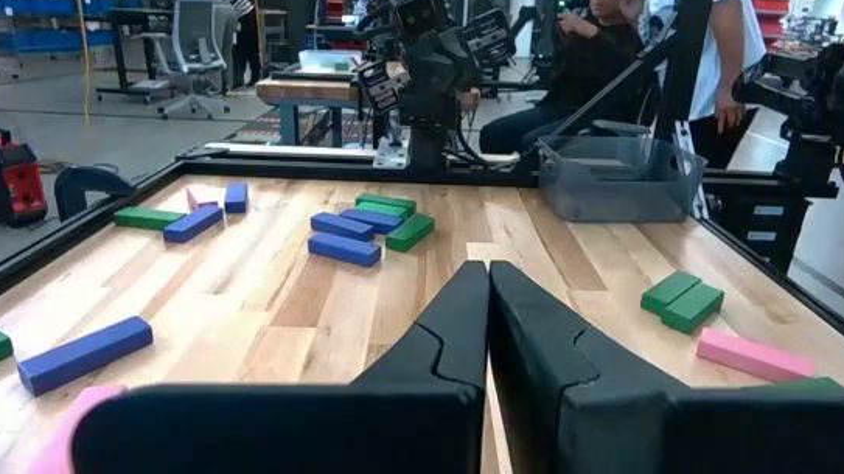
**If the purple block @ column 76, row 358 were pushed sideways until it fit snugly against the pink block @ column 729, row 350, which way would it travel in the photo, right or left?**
right

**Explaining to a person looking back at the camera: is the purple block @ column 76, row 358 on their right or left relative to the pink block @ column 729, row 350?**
right

